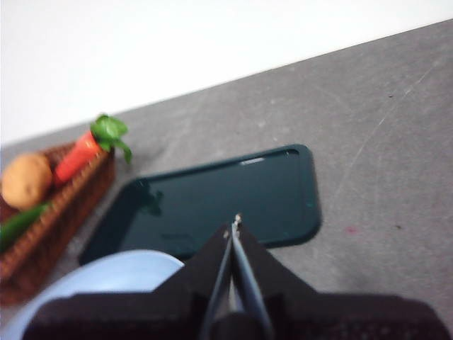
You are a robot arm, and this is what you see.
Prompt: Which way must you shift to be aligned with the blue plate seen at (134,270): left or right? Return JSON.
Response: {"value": "left"}

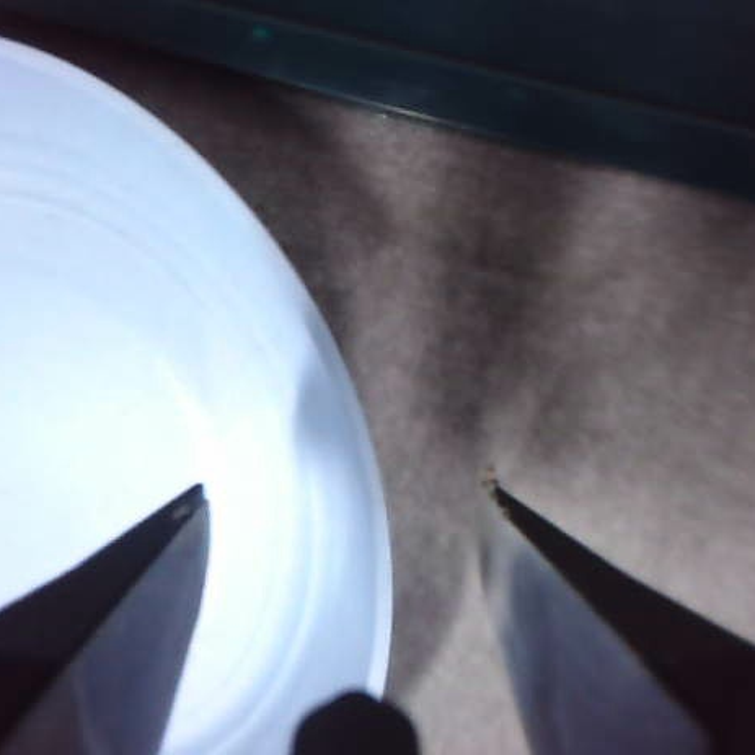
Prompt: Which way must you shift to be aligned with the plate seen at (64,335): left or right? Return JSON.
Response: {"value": "left"}

